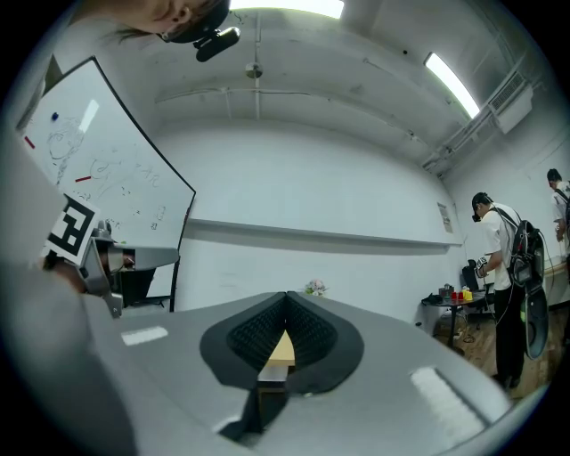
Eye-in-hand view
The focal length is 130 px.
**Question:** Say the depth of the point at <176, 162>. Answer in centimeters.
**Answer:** 122.2

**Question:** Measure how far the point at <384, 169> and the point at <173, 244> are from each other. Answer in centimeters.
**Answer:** 254.9

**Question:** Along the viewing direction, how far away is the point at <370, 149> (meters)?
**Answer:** 1.729

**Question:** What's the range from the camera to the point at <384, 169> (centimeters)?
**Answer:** 159.9

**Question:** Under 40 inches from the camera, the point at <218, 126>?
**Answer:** No.

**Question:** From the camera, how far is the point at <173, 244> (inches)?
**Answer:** 32.1

